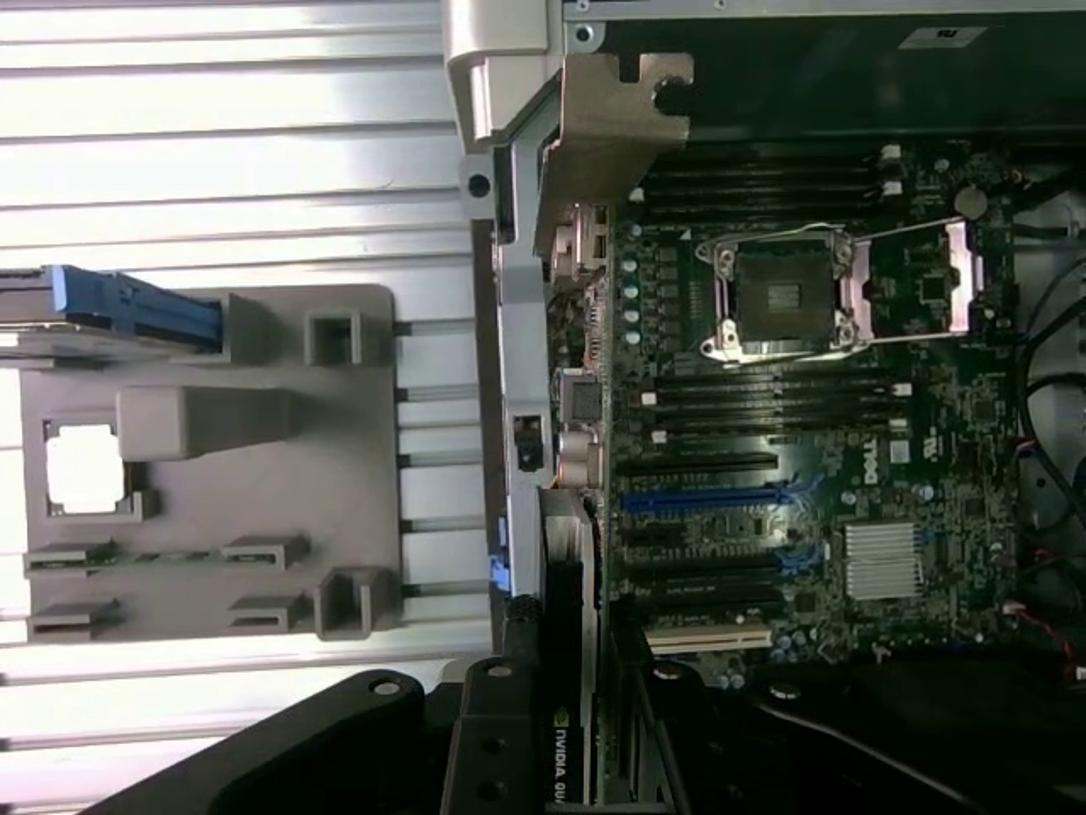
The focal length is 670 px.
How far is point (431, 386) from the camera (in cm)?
40.6
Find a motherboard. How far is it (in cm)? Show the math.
Location: (801, 318)
Endpoints: (794, 151), (806, 659)
Apparent span = √((806 - 794)² + (659 - 151)²) = 508 px
Real span ≈ 29.9 cm
Depth = focal length · real span / apparent span = 670 · 29.9 / 508 = 39.4 cm
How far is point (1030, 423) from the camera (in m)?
0.391
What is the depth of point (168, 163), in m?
0.398
